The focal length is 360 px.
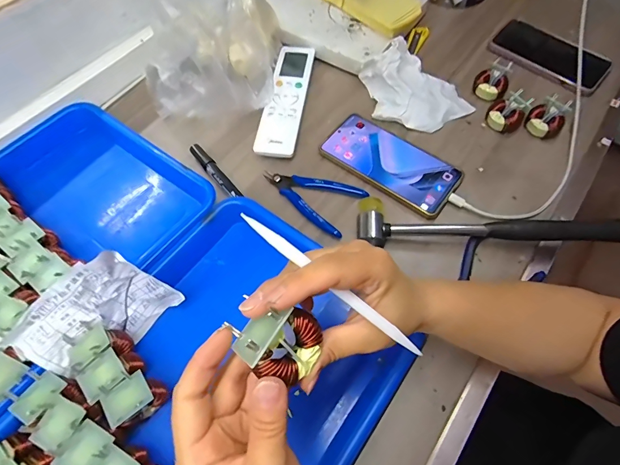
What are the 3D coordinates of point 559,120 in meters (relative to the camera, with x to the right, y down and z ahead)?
(0.306, -0.137, 0.425)

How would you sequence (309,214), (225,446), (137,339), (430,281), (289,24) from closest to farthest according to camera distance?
(225,446), (430,281), (137,339), (309,214), (289,24)

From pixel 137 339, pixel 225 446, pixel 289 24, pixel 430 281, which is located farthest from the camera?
pixel 289 24

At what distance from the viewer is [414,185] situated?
1.348 ft

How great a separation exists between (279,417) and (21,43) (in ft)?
1.623

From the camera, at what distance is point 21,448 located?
283 millimetres

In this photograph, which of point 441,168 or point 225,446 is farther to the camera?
point 441,168

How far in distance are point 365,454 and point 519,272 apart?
240 millimetres

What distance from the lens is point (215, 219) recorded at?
37.8cm

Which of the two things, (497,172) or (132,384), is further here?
(497,172)

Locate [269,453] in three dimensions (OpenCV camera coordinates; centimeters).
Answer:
(-2.0, 11.0, 17.3)

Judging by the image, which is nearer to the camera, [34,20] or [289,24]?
[34,20]

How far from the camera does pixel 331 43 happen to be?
0.503m

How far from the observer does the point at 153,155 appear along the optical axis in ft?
1.399

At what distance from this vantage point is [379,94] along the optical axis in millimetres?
479

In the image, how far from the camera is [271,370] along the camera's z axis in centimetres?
18.5

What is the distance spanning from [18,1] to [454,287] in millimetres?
530

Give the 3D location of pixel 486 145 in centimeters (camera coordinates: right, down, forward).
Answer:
(22.3, -10.9, 44.1)

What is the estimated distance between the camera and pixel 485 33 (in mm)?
527

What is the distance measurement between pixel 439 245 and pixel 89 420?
1.176ft

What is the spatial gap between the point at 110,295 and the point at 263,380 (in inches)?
8.52

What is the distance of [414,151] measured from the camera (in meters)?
0.432

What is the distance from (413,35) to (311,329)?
50.9 centimetres
